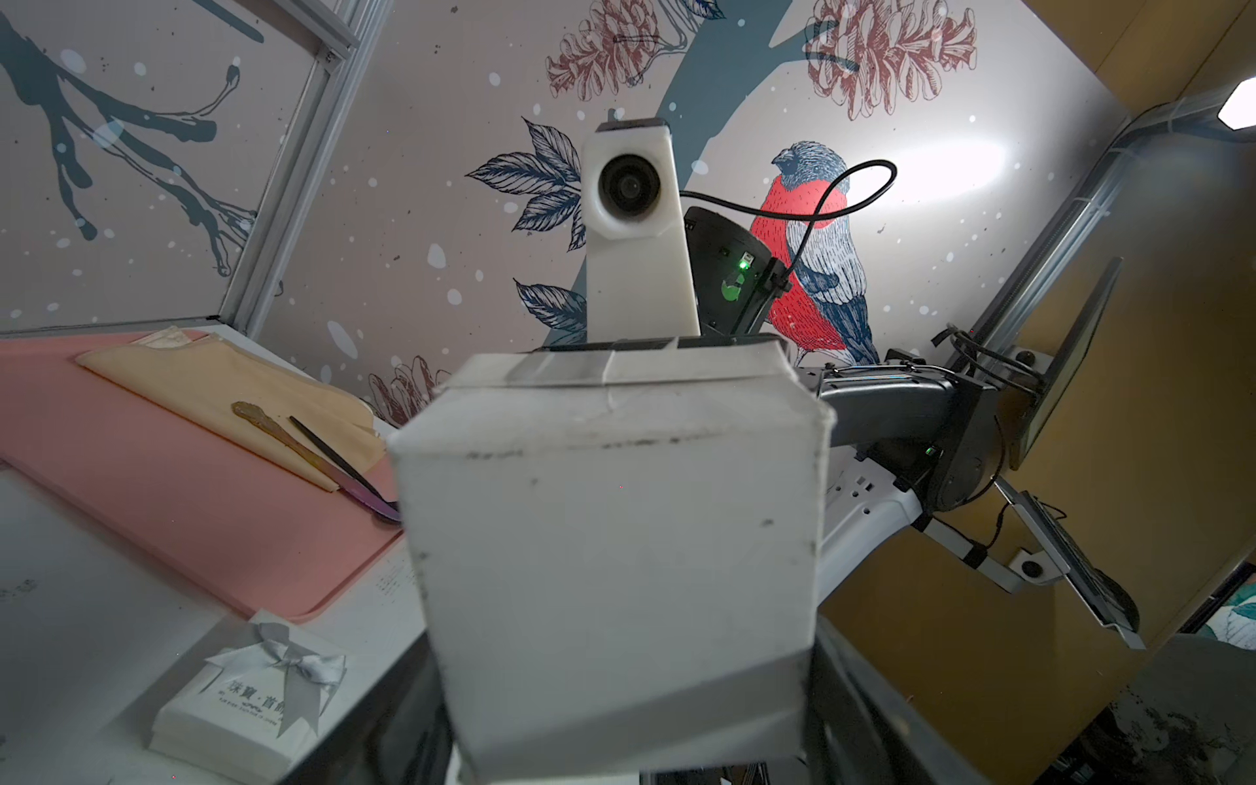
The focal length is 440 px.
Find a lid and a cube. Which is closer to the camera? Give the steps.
Lid: pixel (257, 699), depth ≈ 26.4 cm
Cube: pixel (613, 544), depth ≈ 7.2 cm
Compare the depths: 7.2 < 26.4
Closer to the camera: cube
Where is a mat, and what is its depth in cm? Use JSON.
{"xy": [203, 504], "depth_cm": 38.6}
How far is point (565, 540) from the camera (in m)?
0.071
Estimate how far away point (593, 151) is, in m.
0.153
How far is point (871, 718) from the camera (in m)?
0.066
